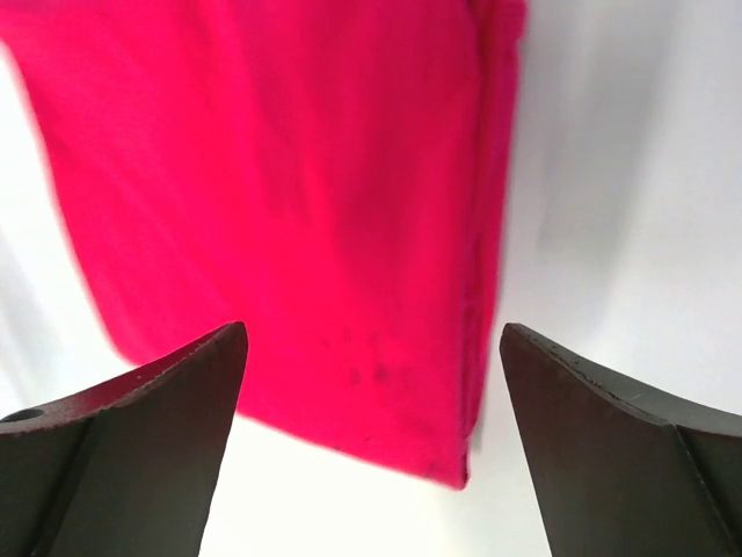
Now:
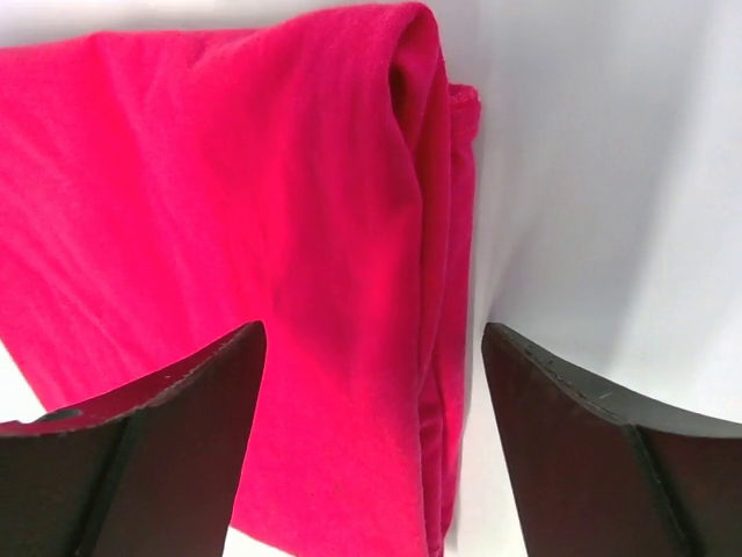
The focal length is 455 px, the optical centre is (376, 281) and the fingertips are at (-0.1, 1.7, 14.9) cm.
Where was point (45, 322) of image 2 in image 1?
[118, 235]
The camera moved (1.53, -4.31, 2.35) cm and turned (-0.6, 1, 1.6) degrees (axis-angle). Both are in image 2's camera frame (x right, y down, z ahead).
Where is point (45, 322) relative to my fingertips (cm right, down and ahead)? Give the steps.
Same point in image 1: (118, 235)
Lens distortion: small
With the camera's turn undone = (118, 235) rotated by (0.6, -1, -1.6) degrees = (106, 237)
Disparity in y = 237 - 322 = -85 px
Pixels from centre = 237 - 281 = -44 px
Depth = (focal length * move down - pixels from centre * move ahead) / disparity = (455 * (-4.31) - (-44) * 2.35) / (-85) = (-1961.05 - (-103.4)) / (-85) = -1857.65 / (-85) = 21.9 cm
Right of the camera ~ -16.2 cm
Down from the camera ~ 2.0 cm
From the fingertips = (right, down, depth) - fingertips = (-16.2, 2.0, 21.9) - (-0.1, 1.7, 14.9) = (-16.1, 0.3, 7.0) cm
Between the fingers? no
